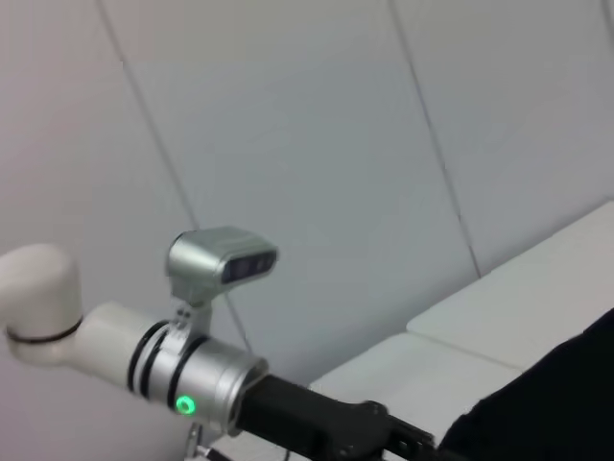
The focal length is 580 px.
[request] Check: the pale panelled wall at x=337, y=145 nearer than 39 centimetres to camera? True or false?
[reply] False.
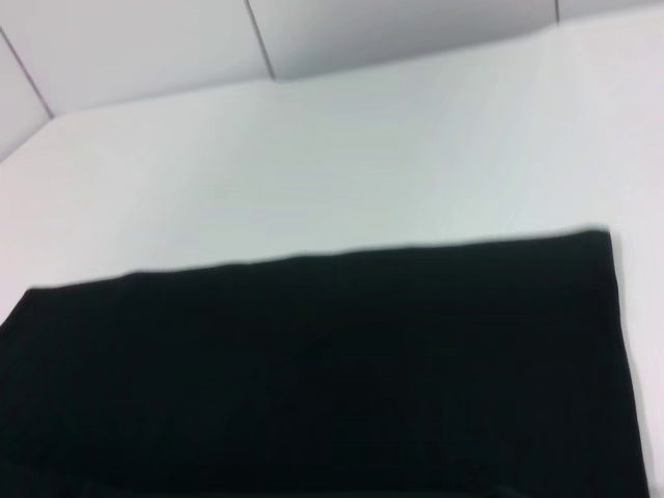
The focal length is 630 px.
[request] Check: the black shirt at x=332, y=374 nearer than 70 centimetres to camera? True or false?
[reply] True.
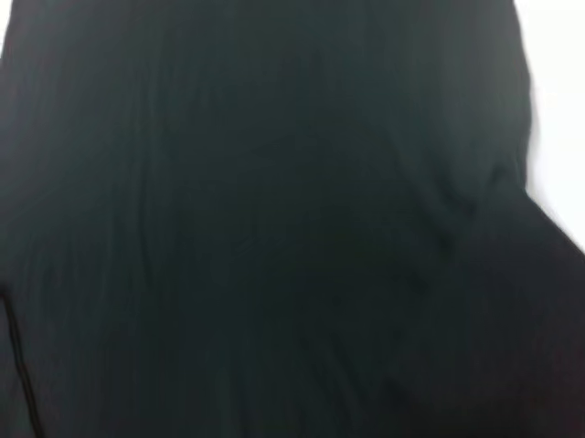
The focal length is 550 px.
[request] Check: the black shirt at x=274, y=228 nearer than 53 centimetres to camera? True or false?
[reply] True.
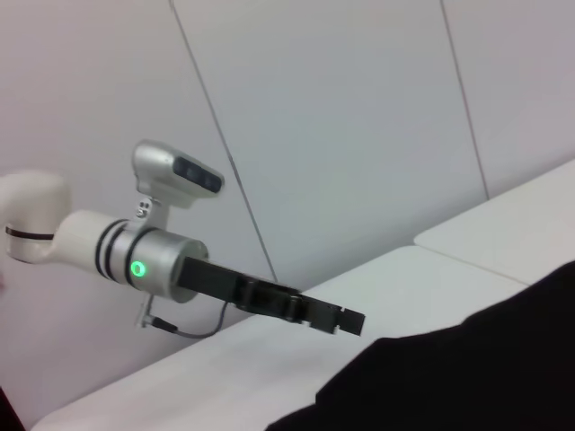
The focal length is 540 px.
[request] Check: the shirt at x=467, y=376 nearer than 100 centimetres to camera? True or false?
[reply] True.
